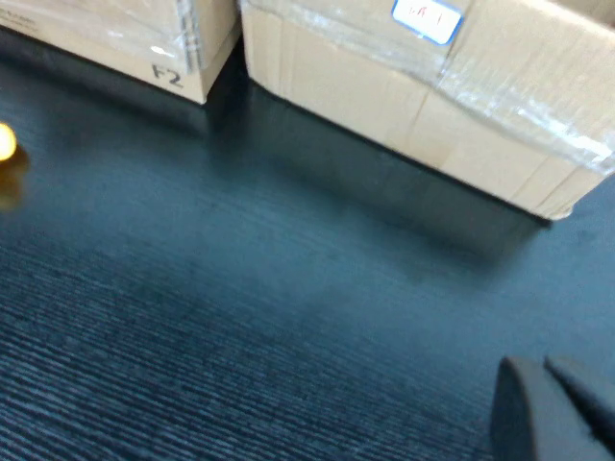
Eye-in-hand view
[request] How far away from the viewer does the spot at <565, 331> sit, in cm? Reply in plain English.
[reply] From the lens, the spot at <565, 331> is about 43.2 centimeters away.
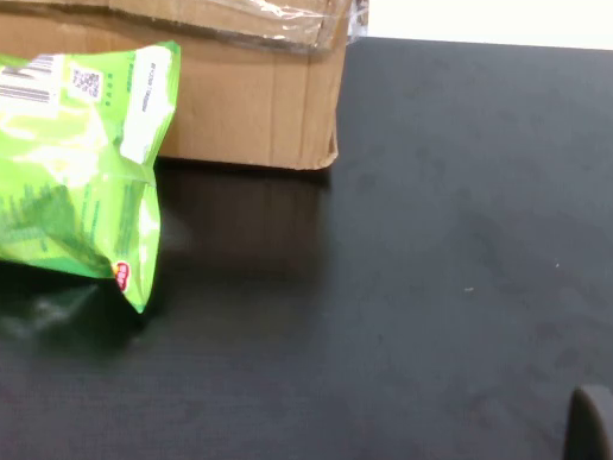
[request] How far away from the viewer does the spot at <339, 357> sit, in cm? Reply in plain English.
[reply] From the lens, the spot at <339, 357> is about 35.6 centimeters away.
